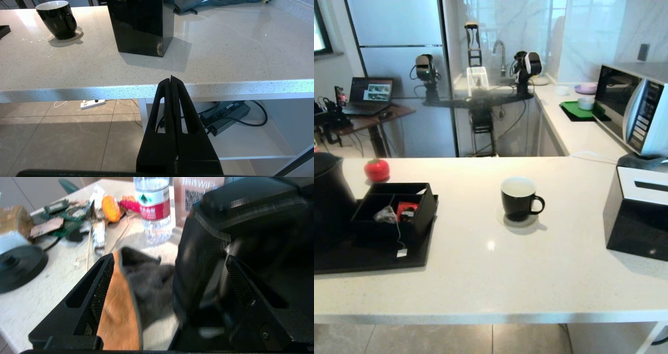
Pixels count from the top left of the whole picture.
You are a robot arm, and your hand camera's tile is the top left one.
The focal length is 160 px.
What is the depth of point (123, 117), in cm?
124.7
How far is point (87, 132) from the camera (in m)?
1.176
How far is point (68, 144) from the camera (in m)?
1.115
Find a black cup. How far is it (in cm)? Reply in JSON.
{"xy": [59, 19], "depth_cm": 45.0}
